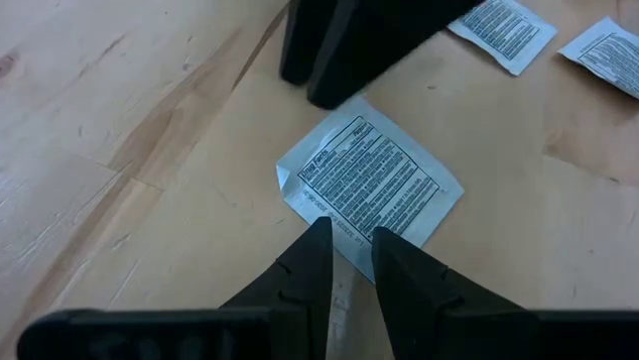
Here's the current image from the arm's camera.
Query: distance from camera to the surface at column 620, row 100? In millimetres, please. Tell me briefly.
Result: It's roughly 127 millimetres from the lens.
Query: How far off is the surface at column 145, row 208 from whoever took this picture? In millimetres, please. Tell me briefly.
Result: Depth: 90 millimetres.
Query: Is the surface at column 308, row 170 set back farther from the camera than the surface at column 520, row 29? Yes or no?
Result: no
Query: Work out how far the surface at column 475, row 228 is from the camera's viewpoint. In millimetres, please. Tell me briefly.
Result: The surface at column 475, row 228 sits about 94 millimetres away.
Query: whats closer to the camera the surface at column 73, row 131 or the surface at column 613, row 55
Tell me briefly.
Result: I'd say the surface at column 73, row 131.
Query: Say how far the surface at column 308, row 170 is from the surface at column 620, row 100. In millimetres, please. Tell me briefly.
Result: Around 129 millimetres.
